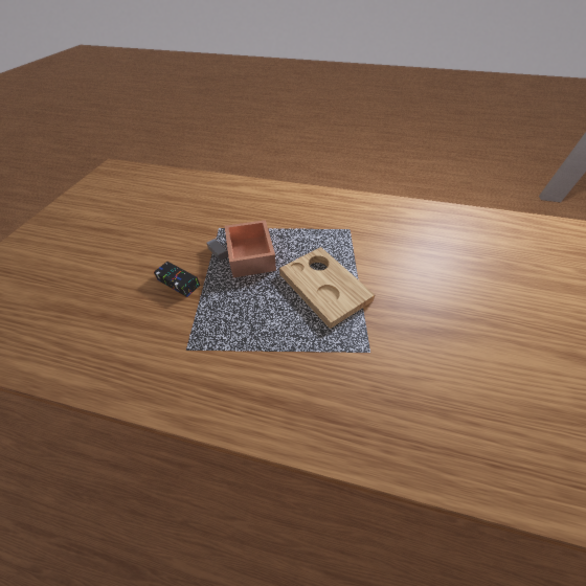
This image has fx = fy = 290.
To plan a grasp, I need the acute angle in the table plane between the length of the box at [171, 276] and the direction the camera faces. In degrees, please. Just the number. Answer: 58
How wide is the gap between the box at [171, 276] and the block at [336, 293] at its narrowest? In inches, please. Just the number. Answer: 6.5
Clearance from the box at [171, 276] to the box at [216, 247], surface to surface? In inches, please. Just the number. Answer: 2.9
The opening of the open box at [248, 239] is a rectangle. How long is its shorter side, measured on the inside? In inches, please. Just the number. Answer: 3.0
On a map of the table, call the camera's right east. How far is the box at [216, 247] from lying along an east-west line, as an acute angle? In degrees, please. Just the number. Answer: 51
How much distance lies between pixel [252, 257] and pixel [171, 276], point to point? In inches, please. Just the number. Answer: 6.5
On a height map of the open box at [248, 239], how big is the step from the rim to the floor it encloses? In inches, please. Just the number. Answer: 1.5
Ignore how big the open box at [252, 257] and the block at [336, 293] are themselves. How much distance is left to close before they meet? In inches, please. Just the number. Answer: 0.5
